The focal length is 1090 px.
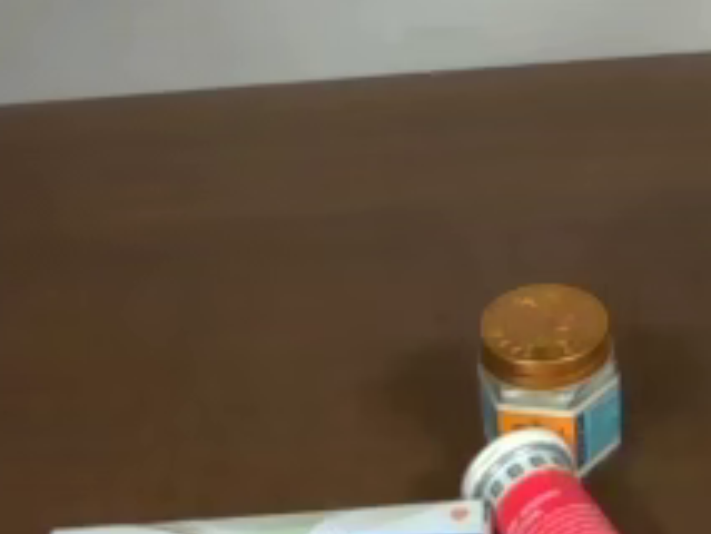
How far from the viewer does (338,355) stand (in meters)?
0.41

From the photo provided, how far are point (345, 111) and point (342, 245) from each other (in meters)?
0.14

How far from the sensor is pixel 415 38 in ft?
2.03

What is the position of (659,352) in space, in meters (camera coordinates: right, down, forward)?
(0.110, 0.031, 0.381)

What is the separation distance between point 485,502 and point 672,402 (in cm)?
9.7

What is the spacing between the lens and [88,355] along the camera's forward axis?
1.437 feet

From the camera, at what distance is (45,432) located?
1.318 feet

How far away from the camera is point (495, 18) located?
0.61 metres

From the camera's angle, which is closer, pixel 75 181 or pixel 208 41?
pixel 75 181

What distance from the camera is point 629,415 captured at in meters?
0.36

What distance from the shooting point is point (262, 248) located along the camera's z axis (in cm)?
48.4

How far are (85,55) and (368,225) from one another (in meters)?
0.25

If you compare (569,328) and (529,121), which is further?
(529,121)

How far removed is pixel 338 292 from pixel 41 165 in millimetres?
220

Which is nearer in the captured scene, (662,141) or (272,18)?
(662,141)

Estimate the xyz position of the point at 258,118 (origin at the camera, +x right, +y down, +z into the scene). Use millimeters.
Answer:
(-50, -81, 603)

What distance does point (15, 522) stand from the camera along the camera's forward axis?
1.195 ft

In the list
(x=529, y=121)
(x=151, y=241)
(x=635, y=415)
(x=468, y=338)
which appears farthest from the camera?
(x=529, y=121)

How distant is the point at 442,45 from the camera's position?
619 mm

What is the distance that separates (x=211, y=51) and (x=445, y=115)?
0.15 meters

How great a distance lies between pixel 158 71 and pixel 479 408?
14.01 inches

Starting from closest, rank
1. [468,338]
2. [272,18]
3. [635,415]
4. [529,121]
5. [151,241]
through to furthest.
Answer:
[635,415]
[468,338]
[151,241]
[529,121]
[272,18]

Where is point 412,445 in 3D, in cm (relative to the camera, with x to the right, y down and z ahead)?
(2.0, 5.9, 36.3)
